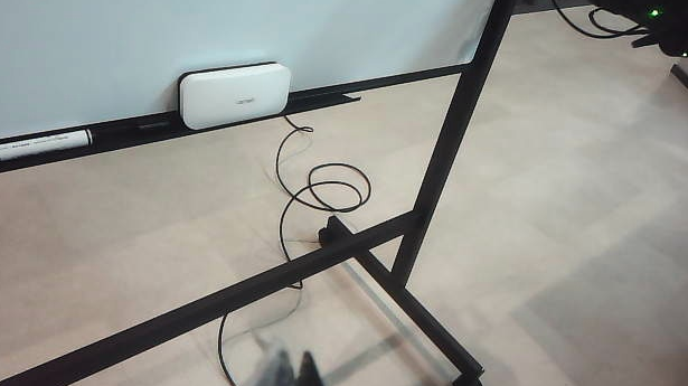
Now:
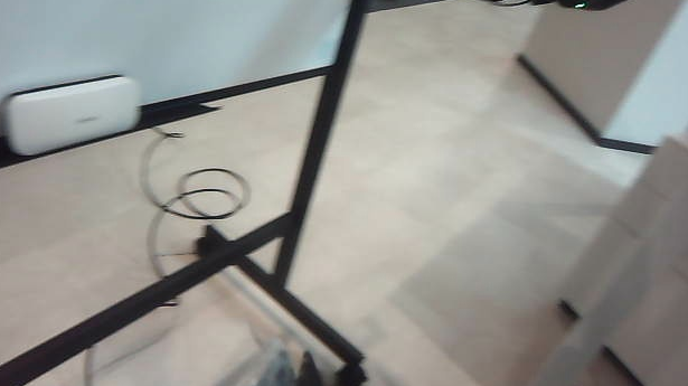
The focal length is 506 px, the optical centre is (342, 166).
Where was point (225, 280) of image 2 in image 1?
[346, 271]
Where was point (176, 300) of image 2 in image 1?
[300, 284]
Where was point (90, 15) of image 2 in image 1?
[256, 3]
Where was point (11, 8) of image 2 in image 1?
out of view
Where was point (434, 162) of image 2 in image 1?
[571, 176]
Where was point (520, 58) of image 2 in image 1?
[676, 70]
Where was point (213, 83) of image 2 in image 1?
[356, 74]
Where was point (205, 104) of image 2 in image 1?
[346, 94]
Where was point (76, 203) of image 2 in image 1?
[218, 185]
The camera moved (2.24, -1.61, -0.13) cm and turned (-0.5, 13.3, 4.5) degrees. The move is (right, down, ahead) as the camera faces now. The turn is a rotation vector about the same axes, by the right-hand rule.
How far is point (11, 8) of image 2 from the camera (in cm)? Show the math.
Match in image 1: out of view, so can't triangulate
Depth by eye ≈ 44.2 cm
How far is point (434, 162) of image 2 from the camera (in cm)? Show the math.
Match in image 1: (571, 176)
Lens distortion: small
With the camera's turn undone = (571, 176) rotated by (0.5, -13.3, -4.5) degrees = (441, 159)
Shift in x = 441 - 434 = 7 px, too small to triangulate
Depth by eye ≈ 207.9 cm
